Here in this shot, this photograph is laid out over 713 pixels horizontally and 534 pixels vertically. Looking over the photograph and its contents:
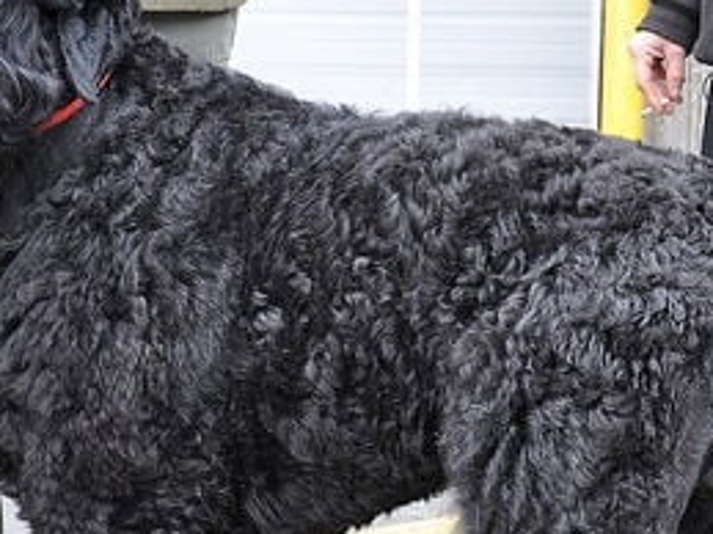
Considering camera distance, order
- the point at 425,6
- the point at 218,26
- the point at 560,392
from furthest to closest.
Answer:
the point at 425,6 > the point at 218,26 > the point at 560,392

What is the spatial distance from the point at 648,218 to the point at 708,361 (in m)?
0.22

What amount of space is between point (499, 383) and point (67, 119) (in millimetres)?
834

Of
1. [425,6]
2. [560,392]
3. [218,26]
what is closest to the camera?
[560,392]

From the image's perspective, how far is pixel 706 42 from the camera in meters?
4.12

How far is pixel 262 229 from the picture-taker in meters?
2.97

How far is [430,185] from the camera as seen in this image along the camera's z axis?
2.86 meters

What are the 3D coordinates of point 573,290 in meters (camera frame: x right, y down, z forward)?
(0.30, 0.03, 2.71)

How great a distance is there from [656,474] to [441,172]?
1.78 ft

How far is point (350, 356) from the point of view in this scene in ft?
9.42

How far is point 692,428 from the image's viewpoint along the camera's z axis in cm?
277

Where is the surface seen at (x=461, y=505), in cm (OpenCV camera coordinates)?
(15, 34, 279)

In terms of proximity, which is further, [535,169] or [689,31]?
[689,31]

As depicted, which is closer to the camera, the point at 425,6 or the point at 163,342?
the point at 163,342

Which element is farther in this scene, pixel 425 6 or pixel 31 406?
pixel 425 6

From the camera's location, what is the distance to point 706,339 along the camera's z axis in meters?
2.72

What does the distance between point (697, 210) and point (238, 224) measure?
701 millimetres

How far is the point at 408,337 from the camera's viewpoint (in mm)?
2832

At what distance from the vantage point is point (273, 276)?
293 cm

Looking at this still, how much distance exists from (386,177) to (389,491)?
49 cm

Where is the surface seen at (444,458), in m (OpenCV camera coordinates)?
(0.13, 0.28, 2.82)

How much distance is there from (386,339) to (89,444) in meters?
0.49

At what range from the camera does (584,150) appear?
286cm
